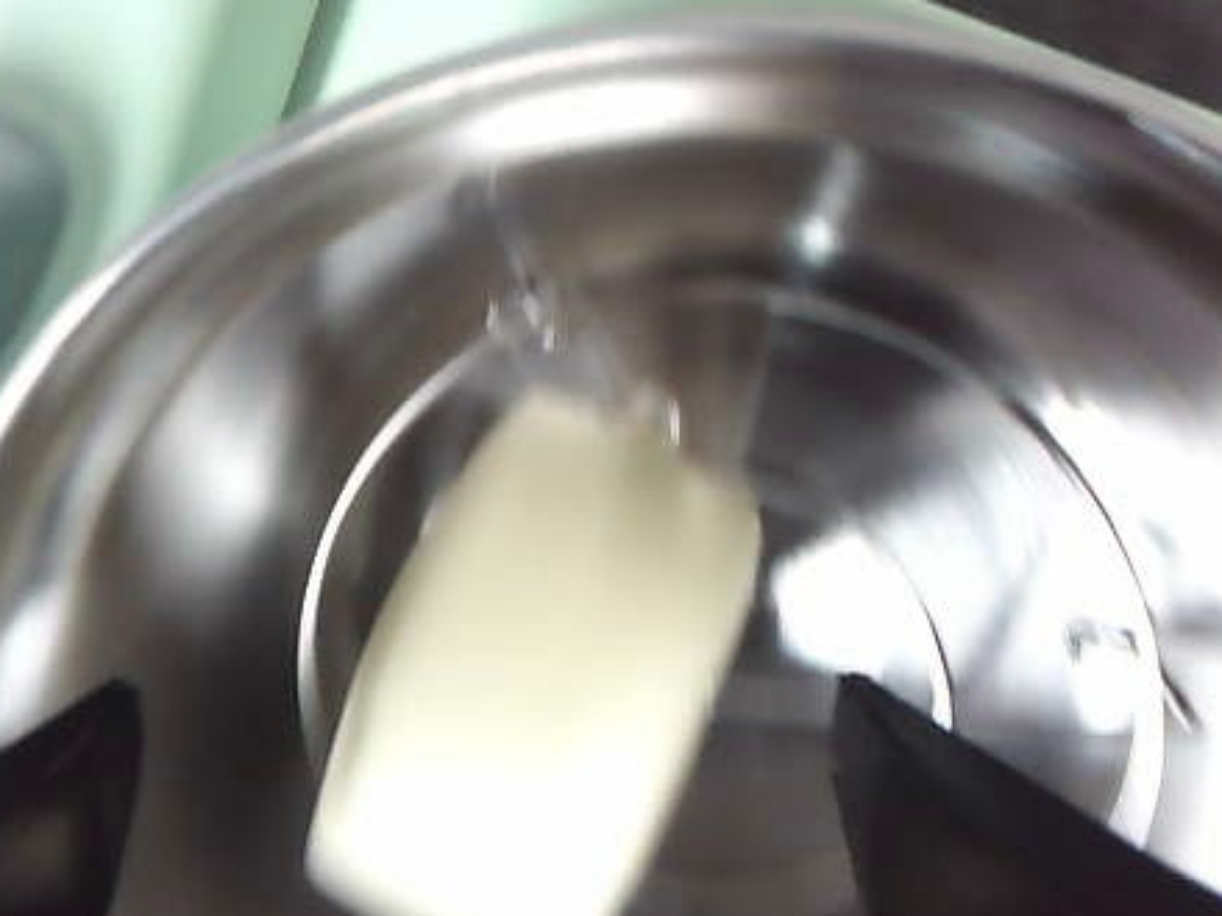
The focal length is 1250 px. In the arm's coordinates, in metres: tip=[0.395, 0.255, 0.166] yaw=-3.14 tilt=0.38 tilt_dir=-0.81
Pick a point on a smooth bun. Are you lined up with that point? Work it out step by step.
Smooth bun: at (544, 677)
Going straight down, the gripper lands at: (491, 721)
Offset right in the picture: about 0.005 m
Offset up in the picture: about 0.006 m
Picture right, in the arm's axes = (cos(yaw), sin(yaw)) = (cos(-3.14), sin(-3.14)) = (-1.000, -0.002)
Picture up, in the arm's axes = (-sin(yaw), cos(yaw)) = (0.002, -1.000)
Move = offset right * picture right + offset up * picture up = 0.005 * (-1.000, -0.002) + 0.006 * (0.002, -1.000) = (-0.005, -0.006) m
Target = tip + move = (0.395, 0.255) + (-0.005, -0.006) = (0.390, 0.249) m
Distance to move = sqrt((-0.005)^2 + (-0.006)^2) = 0.008 m
Lined up (within 0.02 m)? 0.008 < 0.02, so yes
